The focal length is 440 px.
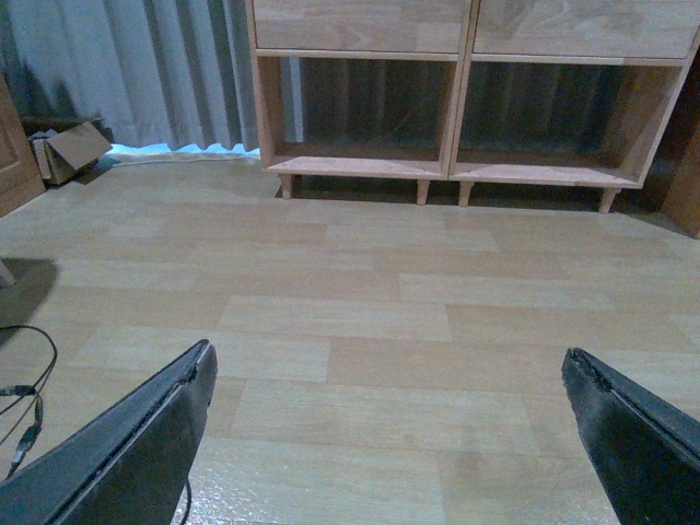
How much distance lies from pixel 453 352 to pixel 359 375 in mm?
195

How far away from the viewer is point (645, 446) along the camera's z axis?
0.251ft

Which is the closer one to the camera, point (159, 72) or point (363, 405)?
point (363, 405)

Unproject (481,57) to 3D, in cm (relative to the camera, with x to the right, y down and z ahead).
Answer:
(36.2, -57.6, 118.5)

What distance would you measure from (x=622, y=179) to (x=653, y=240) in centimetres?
23.9

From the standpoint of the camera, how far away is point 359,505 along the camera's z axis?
59.8cm

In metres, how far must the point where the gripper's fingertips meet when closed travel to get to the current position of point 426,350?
0.782

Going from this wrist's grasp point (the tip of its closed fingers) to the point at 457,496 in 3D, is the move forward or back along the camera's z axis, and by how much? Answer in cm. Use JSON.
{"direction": "forward", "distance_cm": 51.0}

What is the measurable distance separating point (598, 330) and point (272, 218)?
92.5cm

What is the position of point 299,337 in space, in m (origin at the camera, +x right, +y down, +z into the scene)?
(-0.102, 0.140, 0.885)

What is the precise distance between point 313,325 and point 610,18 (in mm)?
1083

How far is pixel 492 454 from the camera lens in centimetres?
66.7

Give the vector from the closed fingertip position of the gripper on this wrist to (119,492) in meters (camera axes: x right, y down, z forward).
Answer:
(-0.045, 0.014, -0.034)

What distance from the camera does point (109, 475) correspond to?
0.065 m

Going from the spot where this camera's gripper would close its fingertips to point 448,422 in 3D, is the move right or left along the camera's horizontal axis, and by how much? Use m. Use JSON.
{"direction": "right", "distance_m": 0.155}

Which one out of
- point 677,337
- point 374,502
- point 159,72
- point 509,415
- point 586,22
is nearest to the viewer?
point 374,502

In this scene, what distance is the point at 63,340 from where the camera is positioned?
2.819ft

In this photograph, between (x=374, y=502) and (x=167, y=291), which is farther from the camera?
(x=167, y=291)

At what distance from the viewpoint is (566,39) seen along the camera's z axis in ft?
3.757

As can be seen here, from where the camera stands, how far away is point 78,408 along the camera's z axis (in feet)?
2.385

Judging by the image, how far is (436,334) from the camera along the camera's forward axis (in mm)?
898

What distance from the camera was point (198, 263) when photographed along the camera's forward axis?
3.669ft

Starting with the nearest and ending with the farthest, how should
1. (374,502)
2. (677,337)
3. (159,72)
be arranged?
(374,502), (677,337), (159,72)

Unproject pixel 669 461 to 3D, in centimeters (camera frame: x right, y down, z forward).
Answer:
(5.3, 3.2, 7.2)

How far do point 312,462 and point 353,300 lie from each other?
408 millimetres

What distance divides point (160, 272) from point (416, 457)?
2.475 ft

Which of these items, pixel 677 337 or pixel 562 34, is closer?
pixel 677 337
